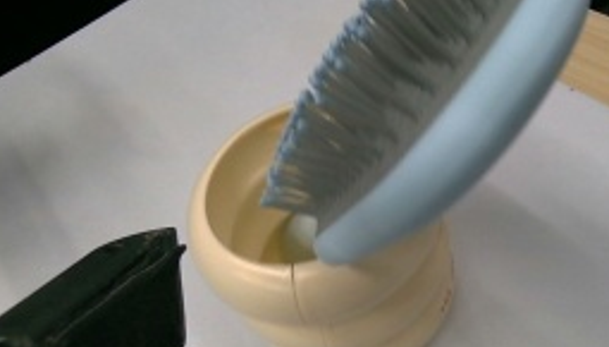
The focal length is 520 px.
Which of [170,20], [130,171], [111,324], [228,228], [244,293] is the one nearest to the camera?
[111,324]

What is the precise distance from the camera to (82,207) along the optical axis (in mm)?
382

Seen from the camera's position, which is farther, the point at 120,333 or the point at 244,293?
the point at 244,293

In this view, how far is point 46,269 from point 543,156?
12.49 inches

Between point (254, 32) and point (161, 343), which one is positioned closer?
point (161, 343)

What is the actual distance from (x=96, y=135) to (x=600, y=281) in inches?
14.44

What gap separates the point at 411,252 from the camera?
0.181 meters

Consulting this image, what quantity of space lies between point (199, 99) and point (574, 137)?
0.893 ft

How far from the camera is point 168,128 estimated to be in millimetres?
407

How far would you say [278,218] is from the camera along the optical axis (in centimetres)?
23.7

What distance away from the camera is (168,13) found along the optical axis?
0.513 m

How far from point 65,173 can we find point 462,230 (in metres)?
0.293

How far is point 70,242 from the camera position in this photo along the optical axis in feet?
1.194

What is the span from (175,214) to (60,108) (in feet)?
0.590

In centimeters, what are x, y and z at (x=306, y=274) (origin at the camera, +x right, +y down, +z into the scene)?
(0.1, 3.4, 17.5)

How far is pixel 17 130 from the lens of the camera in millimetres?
462

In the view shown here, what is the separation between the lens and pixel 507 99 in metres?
0.104

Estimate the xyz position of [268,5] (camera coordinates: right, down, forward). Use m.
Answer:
(-0.029, -0.145, 0.471)

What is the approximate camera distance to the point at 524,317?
235 mm

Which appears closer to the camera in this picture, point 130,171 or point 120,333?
point 120,333

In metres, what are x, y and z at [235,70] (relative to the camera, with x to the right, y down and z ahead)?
(-0.052, -0.080, 0.427)

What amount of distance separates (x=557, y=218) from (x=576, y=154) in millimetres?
46

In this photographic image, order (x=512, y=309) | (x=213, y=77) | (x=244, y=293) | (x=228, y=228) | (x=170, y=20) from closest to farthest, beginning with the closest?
1. (x=244, y=293)
2. (x=228, y=228)
3. (x=512, y=309)
4. (x=213, y=77)
5. (x=170, y=20)
